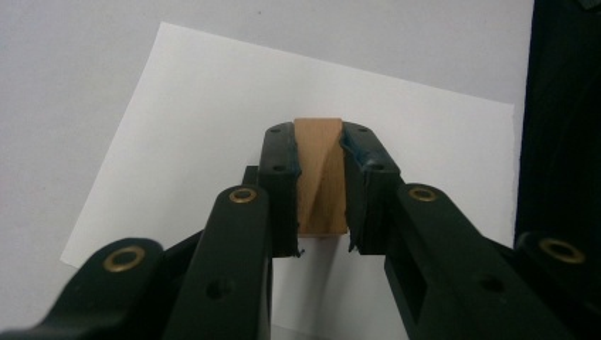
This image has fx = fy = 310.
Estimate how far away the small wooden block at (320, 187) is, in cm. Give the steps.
Actual size ~ 3.9 cm
Edge pixels: (318, 117), (322, 236)
Size in the image = sqrt((322 - 318)**2 + (236 - 117)**2) = 119 px
Depth = focal length * actual size / size in the image = 310 * 3.9 / 119 = 10.2 cm
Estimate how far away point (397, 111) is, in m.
0.123
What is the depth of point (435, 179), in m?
0.115
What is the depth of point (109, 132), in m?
0.119
